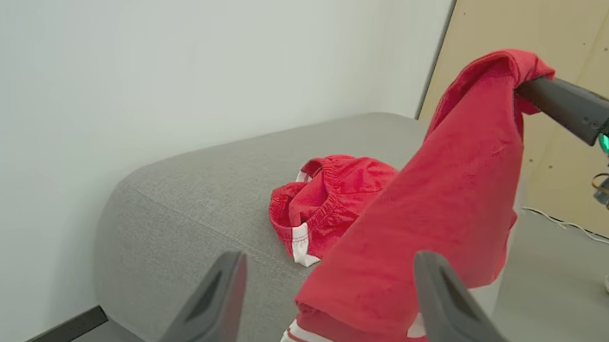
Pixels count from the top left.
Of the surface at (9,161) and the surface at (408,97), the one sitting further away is the surface at (408,97).
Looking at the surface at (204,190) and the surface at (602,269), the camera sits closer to the surface at (204,190).
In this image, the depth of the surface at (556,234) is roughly 1.49 metres.
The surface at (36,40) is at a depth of 0.52 metres.
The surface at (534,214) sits 1.62 metres from the camera.
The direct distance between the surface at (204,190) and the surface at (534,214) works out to 1.48 metres.
